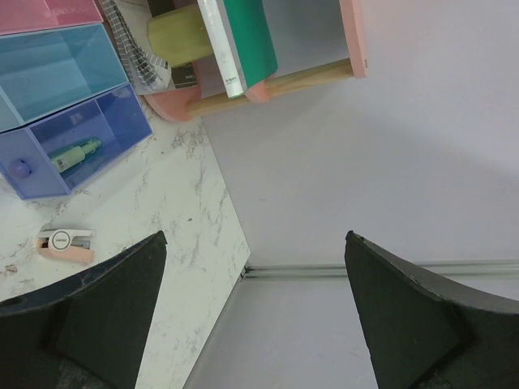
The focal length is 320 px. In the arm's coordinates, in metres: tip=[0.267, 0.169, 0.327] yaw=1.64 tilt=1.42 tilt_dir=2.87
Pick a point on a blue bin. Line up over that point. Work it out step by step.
Blue bin: pixel (53, 69)
Where the gripper would land: left of the picture
Error right in the picture ≈ 0.052 m
Error up in the picture ≈ 0.252 m
Picture right, in the arm's axes = (cos(yaw), sin(yaw)) = (cos(1.64), sin(1.64)) = (-0.069, 0.998)
Picture up, in the arm's axes = (-sin(yaw), cos(yaw)) = (-0.998, -0.069)
Move = error right · picture right + error up · picture up = 0.052 · (-0.069, 0.998) + 0.252 · (-0.998, -0.069) = (-0.255, 0.035) m
Target = tip + move = (0.267, 0.169) + (-0.255, 0.035) = (0.012, 0.204) m
Length of the move = √((-0.255)² + 0.035²) = 0.257 m
Lined up before moving (within 0.02 m)? 0.257 ≥ 0.02, so no
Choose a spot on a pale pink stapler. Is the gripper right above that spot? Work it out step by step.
Pale pink stapler: pixel (69, 245)
Where the gripper would land: left of the picture
Error right in the picture ≈ 0.107 m
Error up in the picture ≈ 0.037 m
Picture right, in the arm's axes = (cos(yaw), sin(yaw)) = (cos(1.64), sin(1.64)) = (-0.069, 0.998)
Picture up, in the arm's axes = (-sin(yaw), cos(yaw)) = (-0.998, -0.069)
Move = error right · picture right + error up · picture up = 0.107 · (-0.069, 0.998) + 0.037 · (-0.998, -0.069) = (-0.044, 0.104) m
Target = tip + move = (0.267, 0.169) + (-0.044, 0.104) = (0.223, 0.273) m
Length of the move = √((-0.044)² + 0.104²) = 0.113 m
Lined up (within 0.02 m)? 0.113 ≥ 0.02, so no
